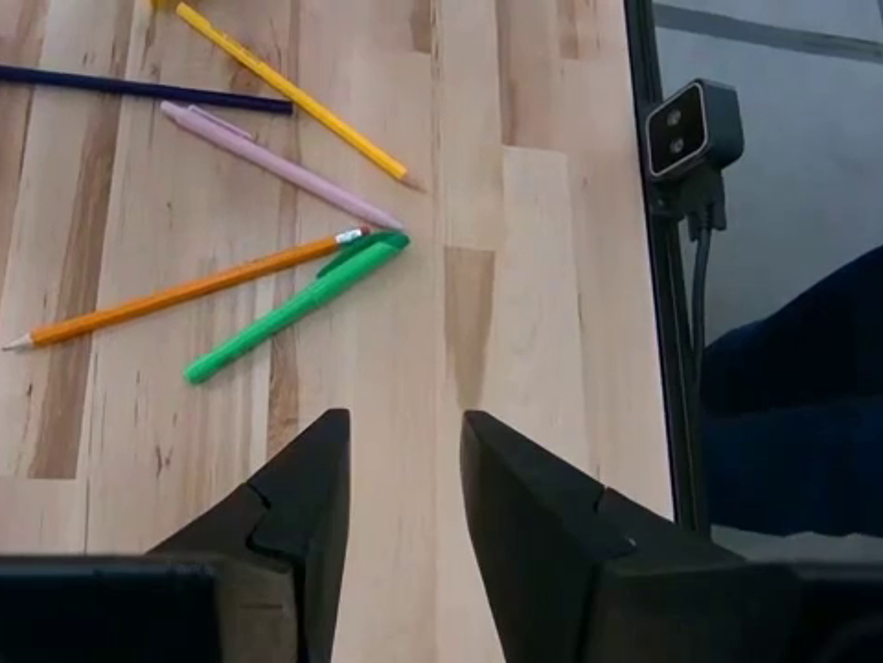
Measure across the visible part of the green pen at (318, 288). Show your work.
Physical size ≈ 13.6 cm
Edges: (189, 378), (399, 232)
Size in pixels = √((399 - 189)² + (378 - 232)²) = 256 px
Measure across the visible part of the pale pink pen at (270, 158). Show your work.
Physical size ≈ 15.0 cm
Edges: (161, 103), (402, 225)
Size in pixels = √((402 - 161)² + (225 - 103)²) = 270 px
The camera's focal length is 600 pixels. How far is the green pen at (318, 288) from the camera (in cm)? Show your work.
Depth = focal length × physical size / size in pixels = 600 × 13.6 / 256 = 31.9 cm
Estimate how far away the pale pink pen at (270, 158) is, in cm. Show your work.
Depth = focal length × physical size / size in pixels = 600 × 15.0 / 270 = 33.3 cm
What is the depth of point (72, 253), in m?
0.305
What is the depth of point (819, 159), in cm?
157.0
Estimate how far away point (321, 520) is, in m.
0.067
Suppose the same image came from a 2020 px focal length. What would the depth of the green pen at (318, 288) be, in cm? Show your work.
Depth = focal length × physical size / size in pixels = 2020 × 13.6 / 256 = 107.3 cm
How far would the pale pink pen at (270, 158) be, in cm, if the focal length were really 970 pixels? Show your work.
Depth = focal length × physical size / size in pixels = 970 × 15.0 / 270 = 53.9 cm
